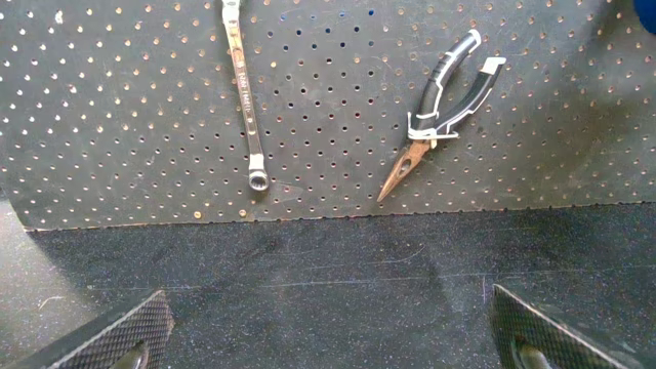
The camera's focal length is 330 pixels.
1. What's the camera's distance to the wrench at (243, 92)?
Depth: 303 millimeters.
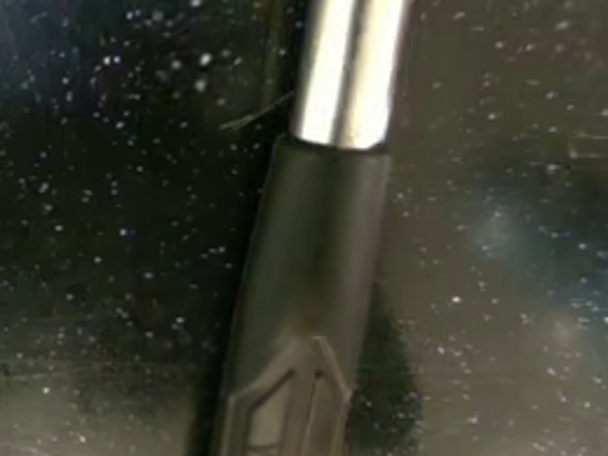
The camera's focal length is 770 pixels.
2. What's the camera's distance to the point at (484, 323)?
Depth: 108 millimeters.
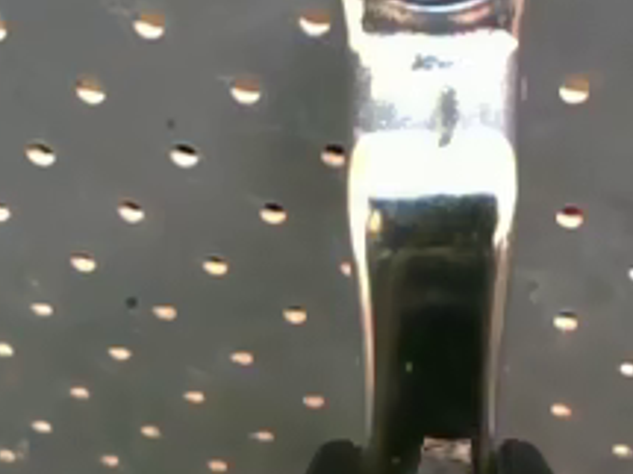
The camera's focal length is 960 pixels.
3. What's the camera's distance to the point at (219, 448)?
Depth: 223 millimeters.
